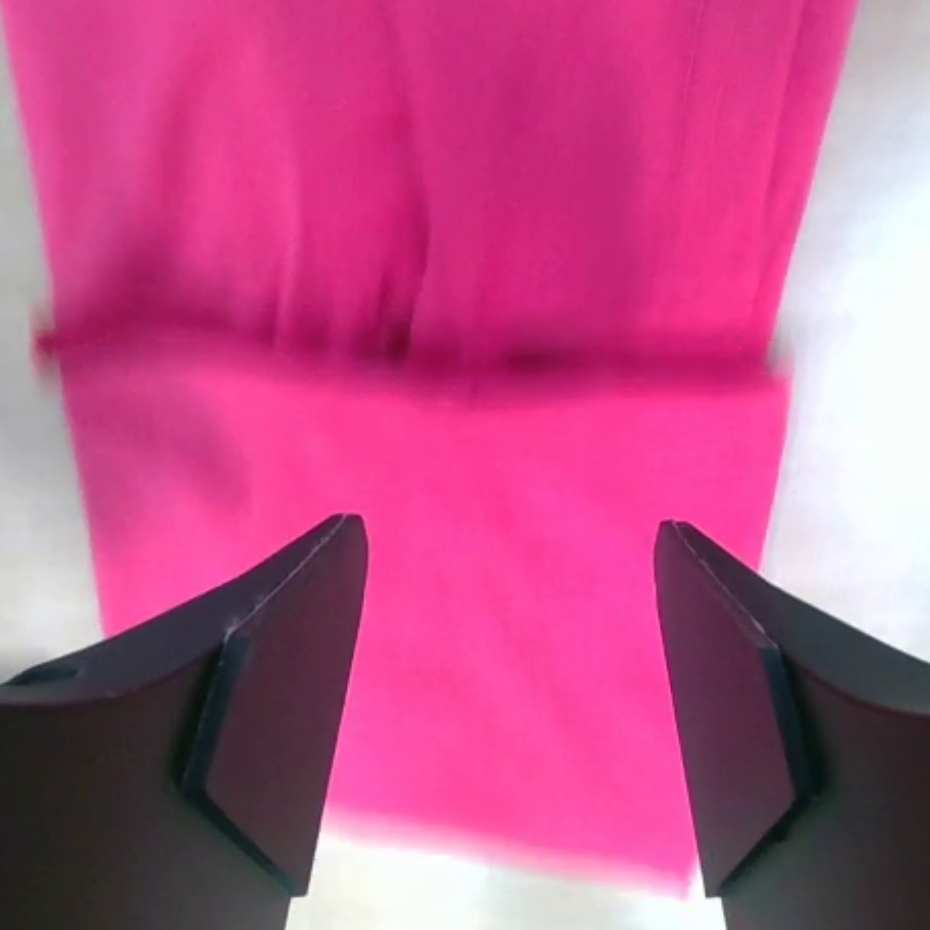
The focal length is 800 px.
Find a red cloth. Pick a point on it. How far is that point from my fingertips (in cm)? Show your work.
Where the fingertips would meet: pixel (505, 535), depth ≈ 14.9 cm
Red cloth: pixel (420, 229), depth ≈ 20.9 cm
Ahead = object depth − fingertip depth = 20.9 − 14.9 = 6.0 cm
Right of the fingertips ≈ -2.3 cm
Down from the fingertips ≈ -7.2 cm
Straight-line distance = √(ahead² + right² + down²) = √(6.0² + (-2.3)² + (-7.2)²) = 9.7 cm
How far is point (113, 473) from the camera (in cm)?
25.4
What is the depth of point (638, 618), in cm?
23.5
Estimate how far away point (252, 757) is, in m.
0.090
